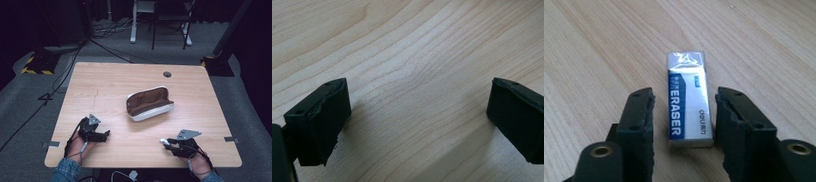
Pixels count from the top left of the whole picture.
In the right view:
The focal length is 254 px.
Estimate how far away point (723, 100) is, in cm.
9.1
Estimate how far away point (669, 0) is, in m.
0.149
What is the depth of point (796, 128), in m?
0.110
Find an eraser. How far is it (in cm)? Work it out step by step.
Pixel: (686, 97)
Edge pixels: (669, 99), (708, 98)
Size in pixels = sqrt((708 - 669)^2 + (99 - 98)^2) = 39 px
Real size ≈ 1.6 cm
Depth = focal length * real size / size in pixels = 254 * 1.6 / 39 = 10.4 cm
